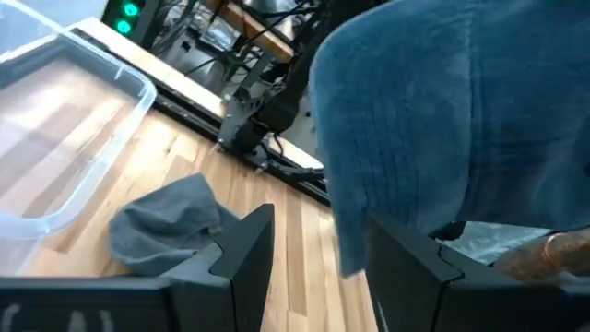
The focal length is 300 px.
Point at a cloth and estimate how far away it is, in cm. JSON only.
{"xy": [167, 225], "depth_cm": 41.6}
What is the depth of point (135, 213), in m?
0.40
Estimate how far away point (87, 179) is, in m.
0.25
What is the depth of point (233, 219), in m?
0.50
